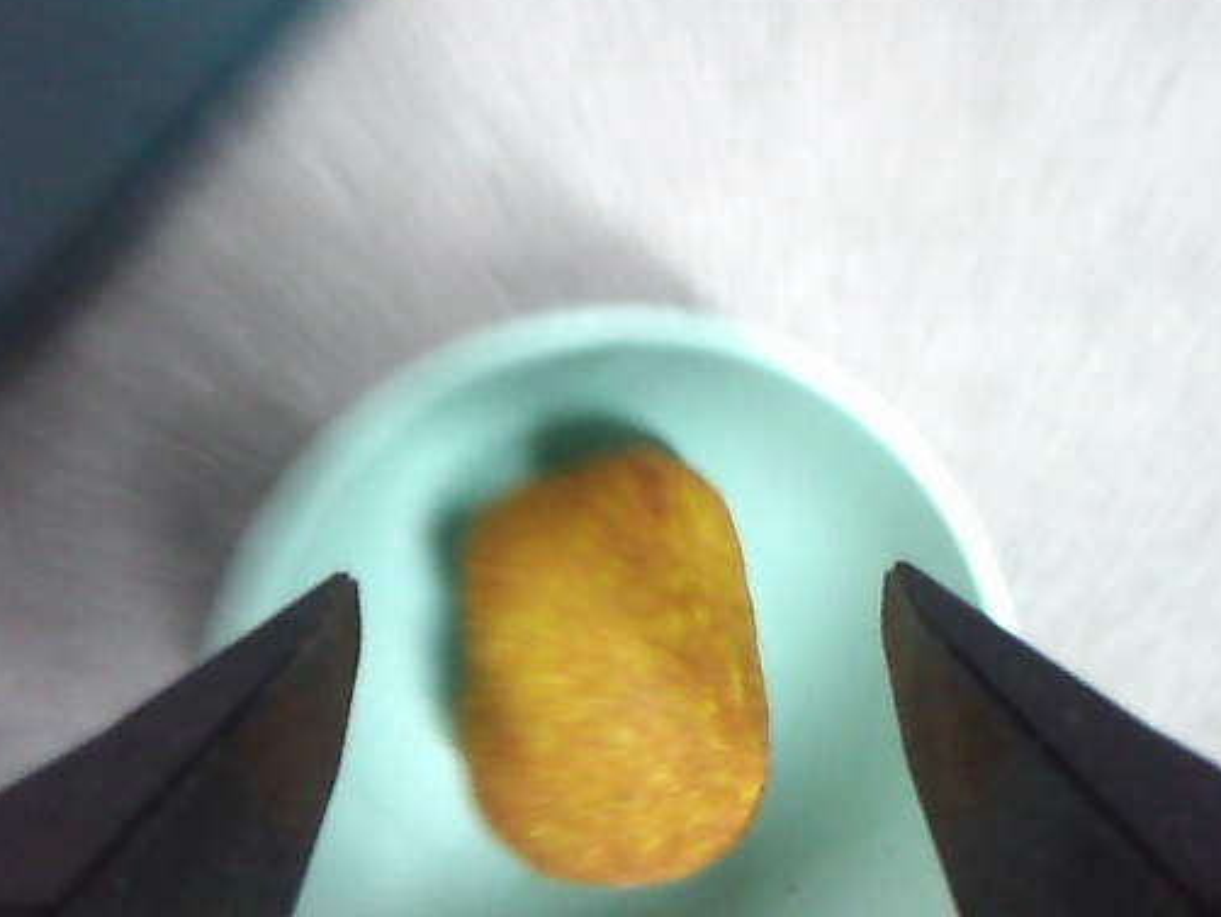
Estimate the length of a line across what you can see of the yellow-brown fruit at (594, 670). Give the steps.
Actual size: about 5.0 cm
Edges: (457, 691), (758, 646)
Size in the image = sqrt((758 - 457)^2 + (691 - 646)^2) = 304 px
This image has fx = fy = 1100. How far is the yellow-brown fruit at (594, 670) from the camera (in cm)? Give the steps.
Distance = focal length * actual size / size in the image = 1100 * 5.0 / 304 = 18.1 cm
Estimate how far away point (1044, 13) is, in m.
0.244
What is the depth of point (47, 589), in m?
0.200
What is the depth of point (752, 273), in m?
0.228
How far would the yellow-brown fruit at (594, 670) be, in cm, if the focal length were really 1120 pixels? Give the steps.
Distance = focal length * actual size / size in the image = 1120 * 5.0 / 304 = 18.4 cm
